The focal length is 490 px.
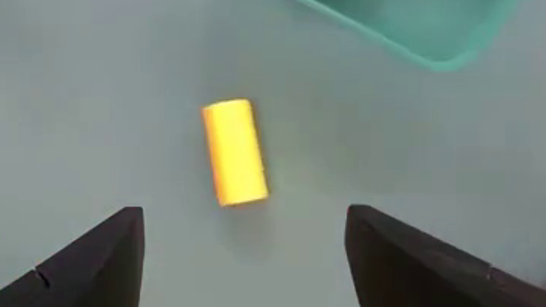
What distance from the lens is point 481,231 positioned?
27.9cm

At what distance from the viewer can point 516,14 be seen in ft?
0.907

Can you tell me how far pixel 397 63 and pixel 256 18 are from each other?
92mm

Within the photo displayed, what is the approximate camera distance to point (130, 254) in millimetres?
87

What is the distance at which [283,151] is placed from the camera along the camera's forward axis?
0.311m

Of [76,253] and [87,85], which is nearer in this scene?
[76,253]

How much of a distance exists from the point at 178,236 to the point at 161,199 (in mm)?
28

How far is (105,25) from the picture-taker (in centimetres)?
35.2

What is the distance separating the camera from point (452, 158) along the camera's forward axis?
0.284 m

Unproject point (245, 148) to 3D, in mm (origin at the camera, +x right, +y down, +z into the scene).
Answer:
(-17, -3, 294)

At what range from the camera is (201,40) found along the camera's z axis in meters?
0.329

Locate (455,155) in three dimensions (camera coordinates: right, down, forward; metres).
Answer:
(0.098, 0.001, 0.284)

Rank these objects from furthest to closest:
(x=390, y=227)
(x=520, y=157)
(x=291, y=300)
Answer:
(x=291, y=300)
(x=520, y=157)
(x=390, y=227)

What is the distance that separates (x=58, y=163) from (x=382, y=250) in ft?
1.069

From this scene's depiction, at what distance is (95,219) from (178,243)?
71 millimetres

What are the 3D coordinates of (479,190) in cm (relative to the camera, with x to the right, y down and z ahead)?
(10.9, 2.0, 28.0)

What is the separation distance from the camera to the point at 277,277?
311 millimetres

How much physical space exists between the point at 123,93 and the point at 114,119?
20mm

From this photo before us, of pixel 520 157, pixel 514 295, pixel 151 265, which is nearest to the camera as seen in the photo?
pixel 514 295

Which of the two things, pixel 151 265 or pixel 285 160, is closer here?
pixel 285 160

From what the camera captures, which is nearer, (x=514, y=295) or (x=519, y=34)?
(x=514, y=295)

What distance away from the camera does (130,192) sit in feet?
1.127

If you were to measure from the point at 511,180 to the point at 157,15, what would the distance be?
0.240 metres
